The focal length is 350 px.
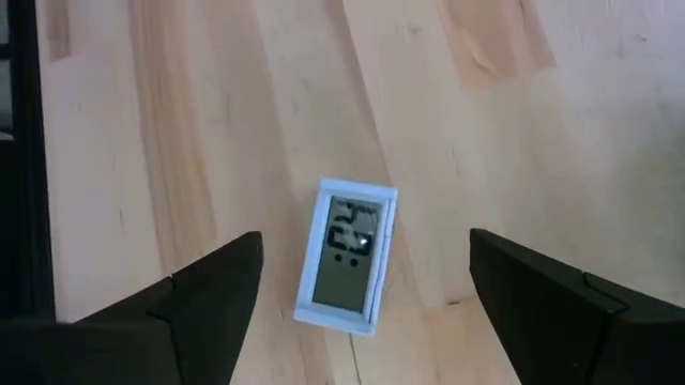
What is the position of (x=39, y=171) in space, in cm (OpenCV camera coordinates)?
(-17.3, -1.0, 19.8)

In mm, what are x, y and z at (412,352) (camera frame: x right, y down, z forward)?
(31, 72, 153)

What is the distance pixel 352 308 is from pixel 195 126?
12.5 cm

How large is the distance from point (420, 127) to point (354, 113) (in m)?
0.033

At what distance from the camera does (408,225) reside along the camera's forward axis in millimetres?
161

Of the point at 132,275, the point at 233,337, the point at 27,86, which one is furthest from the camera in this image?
the point at 27,86

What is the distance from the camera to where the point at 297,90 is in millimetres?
180

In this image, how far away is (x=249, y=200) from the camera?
0.578 feet

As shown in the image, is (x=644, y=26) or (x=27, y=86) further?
(x=27, y=86)

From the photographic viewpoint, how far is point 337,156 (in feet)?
0.562

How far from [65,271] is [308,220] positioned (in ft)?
0.458

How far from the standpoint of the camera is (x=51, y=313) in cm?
18.3

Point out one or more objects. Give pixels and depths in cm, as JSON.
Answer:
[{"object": "small white clock", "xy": [347, 266], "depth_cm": 14.6}, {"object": "wooden table", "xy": [557, 160], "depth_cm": 15.4}, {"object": "desk", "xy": [514, 160], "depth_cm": 15.7}]

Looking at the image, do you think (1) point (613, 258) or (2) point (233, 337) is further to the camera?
(1) point (613, 258)

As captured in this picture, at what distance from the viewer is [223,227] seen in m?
0.177

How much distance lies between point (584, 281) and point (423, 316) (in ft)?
0.307

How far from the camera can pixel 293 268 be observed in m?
0.168

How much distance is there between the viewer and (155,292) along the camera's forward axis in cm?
6.8
